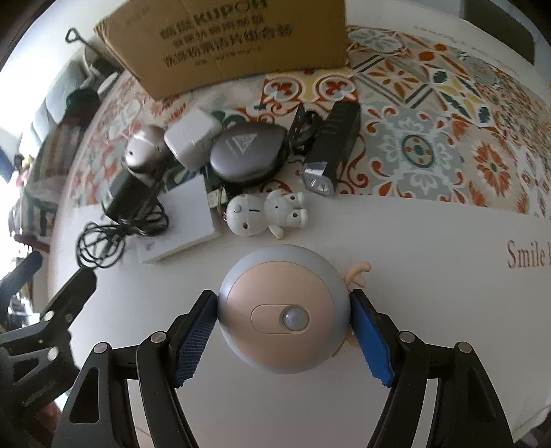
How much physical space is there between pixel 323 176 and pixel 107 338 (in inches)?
10.35

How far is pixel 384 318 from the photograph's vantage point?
0.253 feet

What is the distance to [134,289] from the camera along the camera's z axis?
0.544ft

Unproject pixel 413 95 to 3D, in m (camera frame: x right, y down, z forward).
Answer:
(0.134, -0.130, 0.158)

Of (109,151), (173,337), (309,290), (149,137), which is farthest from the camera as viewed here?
(109,151)

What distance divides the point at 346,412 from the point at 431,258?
0.125 meters

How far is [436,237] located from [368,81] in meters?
0.161

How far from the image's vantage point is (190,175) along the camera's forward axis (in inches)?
7.06

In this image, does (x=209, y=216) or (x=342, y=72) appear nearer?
(x=209, y=216)

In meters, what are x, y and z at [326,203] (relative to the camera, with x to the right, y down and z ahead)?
(0.035, -0.014, 0.148)

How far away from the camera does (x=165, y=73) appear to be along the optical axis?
0.185 metres

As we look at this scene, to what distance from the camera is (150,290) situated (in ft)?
0.530

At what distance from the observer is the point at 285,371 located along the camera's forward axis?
8.9cm

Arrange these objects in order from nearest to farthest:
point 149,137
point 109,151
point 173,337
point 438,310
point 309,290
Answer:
point 173,337 → point 309,290 → point 438,310 → point 149,137 → point 109,151

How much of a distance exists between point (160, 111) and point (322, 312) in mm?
283

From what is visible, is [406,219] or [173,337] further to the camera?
[406,219]

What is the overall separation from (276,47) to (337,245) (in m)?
0.191

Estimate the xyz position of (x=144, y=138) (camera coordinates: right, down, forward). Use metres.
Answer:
(-0.127, -0.085, 0.174)

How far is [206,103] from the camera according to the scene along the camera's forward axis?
20.6cm

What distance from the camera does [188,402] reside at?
0.423 feet

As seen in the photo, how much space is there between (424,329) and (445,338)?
23 millimetres

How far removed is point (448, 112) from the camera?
14.6 cm

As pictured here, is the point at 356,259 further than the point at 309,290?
Yes
